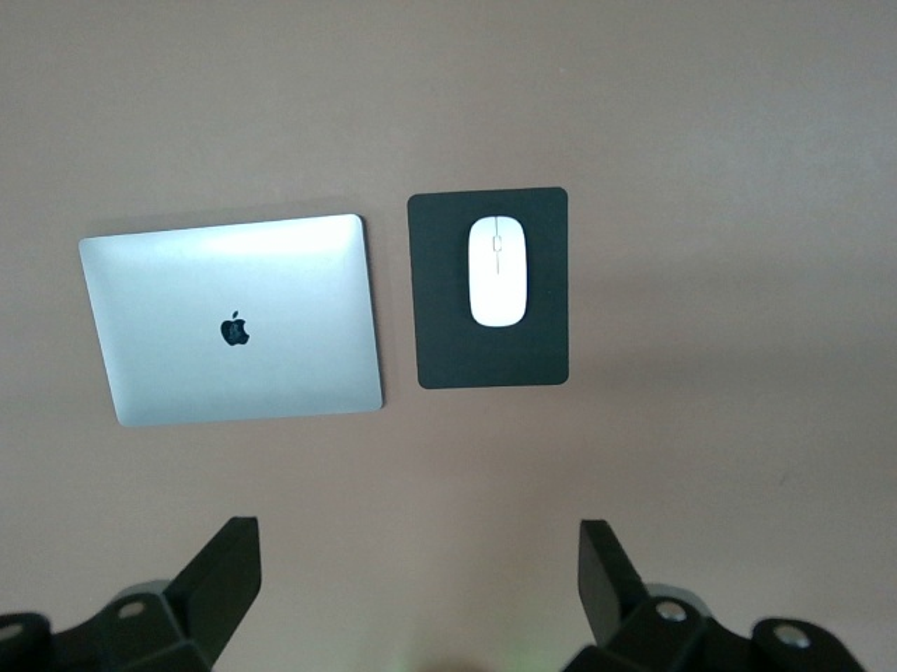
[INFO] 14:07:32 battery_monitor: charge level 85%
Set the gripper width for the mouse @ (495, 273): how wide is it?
6.1 cm
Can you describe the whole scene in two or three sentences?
A closed silver laptop with a dark apple logo lies on a plain, pale surface. To its right, a white computer mouse rests on a dark rectangular mouse pad. Two black gripper fingers reach in from the bottom of the view.
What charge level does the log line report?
85%
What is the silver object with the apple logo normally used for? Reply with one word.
Computing
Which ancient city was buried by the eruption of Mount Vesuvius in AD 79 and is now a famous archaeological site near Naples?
The city was Pompeii.
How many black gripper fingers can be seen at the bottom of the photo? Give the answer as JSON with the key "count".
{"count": 2}
